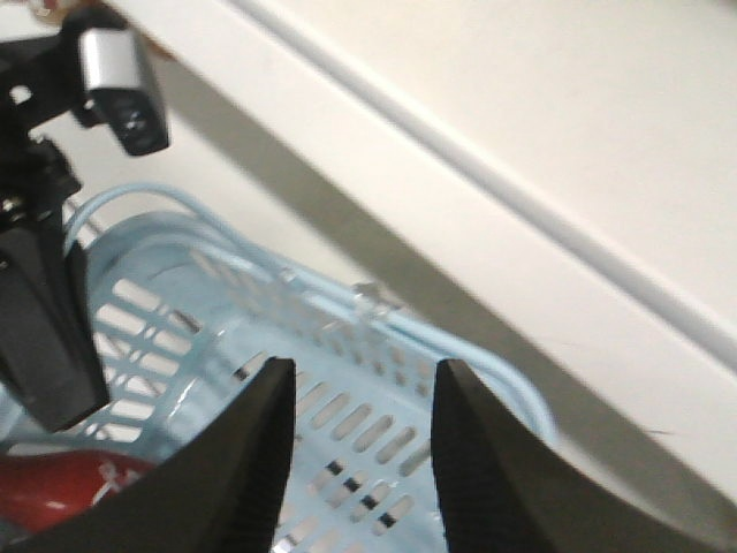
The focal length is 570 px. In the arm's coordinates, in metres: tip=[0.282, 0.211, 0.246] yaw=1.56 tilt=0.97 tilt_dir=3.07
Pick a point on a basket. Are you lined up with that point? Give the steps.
Basket: pixel (188, 328)
Spot straight below the gripper: (369, 400)
Gap right in the image ~ -0.101 m
Gap up in the image ~ 0.149 m
Image right, in the arm's axes = (cos(yaw), sin(yaw)) = (cos(1.56), sin(1.56)) = (0.011, 1.000)
Image up, in the arm's axes = (-sin(yaw), cos(yaw)) = (-1.000, 0.011)
Move = gap right * image right + gap up * image up = -0.101 * (0.011, 1.000) + 0.149 * (-1.000, 0.011) = (-0.150, -0.099) m
Goal = tip + move = (0.282, 0.211) + (-0.150, -0.099) = (0.132, 0.112) m
Distance to move = sqrt((-0.150)**2 + (-0.099)**2) = 0.180 m
Lined up (within 0.02 m)? 0.180 >= 0.02, so no
